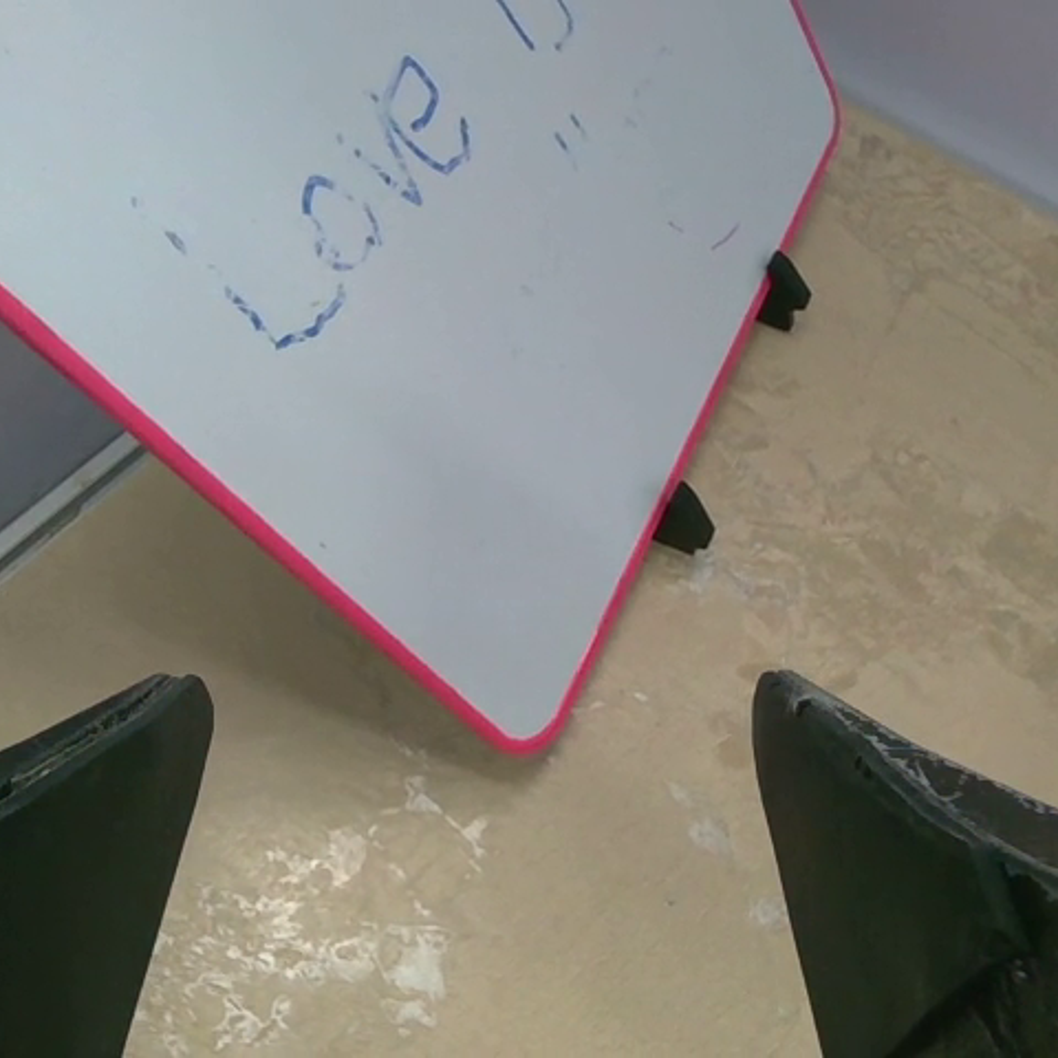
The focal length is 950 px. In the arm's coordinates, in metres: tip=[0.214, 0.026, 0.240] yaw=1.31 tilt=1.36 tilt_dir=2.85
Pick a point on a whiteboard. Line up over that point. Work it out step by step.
Whiteboard: at (378, 232)
Going straight down, the gripper lands at: (428, 920)
Gap right in the picture ≈ -0.030 m
Gap up in the picture ≈ 0.183 m
Picture right, in the arm's axes = (cos(yaw), sin(yaw)) = (cos(1.31), sin(1.31)) = (0.258, 0.966)
Picture up, in the arm's axes = (-sin(yaw), cos(yaw)) = (-0.966, 0.258)
Move = gap right × picture right + gap up × picture up = -0.030 × (0.258, 0.966) + 0.183 × (-0.966, 0.258) = (-0.185, 0.018) m
Goal = tip + move = (0.214, 0.026) + (-0.185, 0.018) = (0.029, 0.044) m
Distance to move = √((-0.185)² + 0.018²) = 0.186 m
Lined up before moving (within 0.02 m)? 0.186 ≥ 0.02, so no
